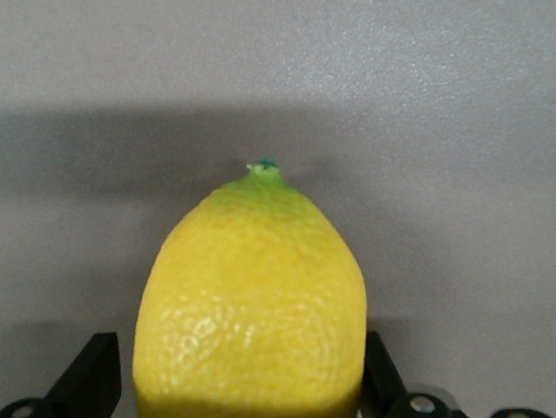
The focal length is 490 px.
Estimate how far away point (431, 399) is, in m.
0.109
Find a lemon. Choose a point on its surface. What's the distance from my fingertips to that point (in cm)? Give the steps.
Where the fingertips would meet: at (237, 346), depth ≈ 16.4 cm
Lemon: at (250, 327), depth ≈ 10.2 cm
Forward = object depth − fingertip depth = 10.2 − 16.4 = -6.2 cm
Right of the fingertips ≈ 0.7 cm
Down from the fingertips ≈ -2.7 cm
Distance = √(forward² + right² + down²) = √((-6.2)² + 0.7² + (-2.7)²) = 6.8 cm
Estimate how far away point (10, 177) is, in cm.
15.6
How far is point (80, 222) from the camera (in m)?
0.158
